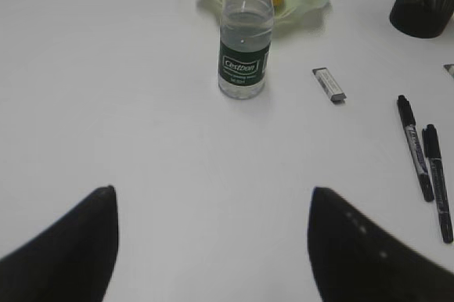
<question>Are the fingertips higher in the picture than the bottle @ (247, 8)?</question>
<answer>no</answer>
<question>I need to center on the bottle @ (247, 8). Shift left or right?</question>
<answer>right</answer>
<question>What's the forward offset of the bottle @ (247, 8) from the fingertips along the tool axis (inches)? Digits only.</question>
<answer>12.2</answer>
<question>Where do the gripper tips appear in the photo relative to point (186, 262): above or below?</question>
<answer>above</answer>
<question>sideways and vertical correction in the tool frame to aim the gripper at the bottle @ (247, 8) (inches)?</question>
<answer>1.6 to the right, 1.3 up</answer>
